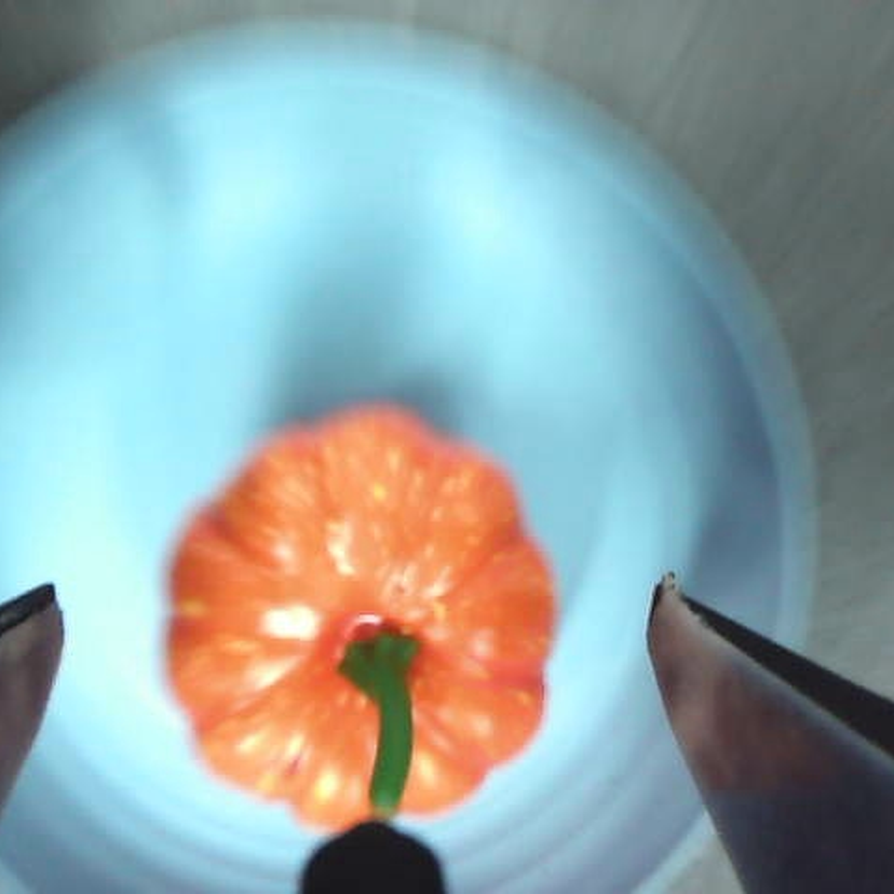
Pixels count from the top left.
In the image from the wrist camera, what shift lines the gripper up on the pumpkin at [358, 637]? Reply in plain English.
0.0 in to the left and 0.4 in down to line up with the pumpkin at [358, 637].
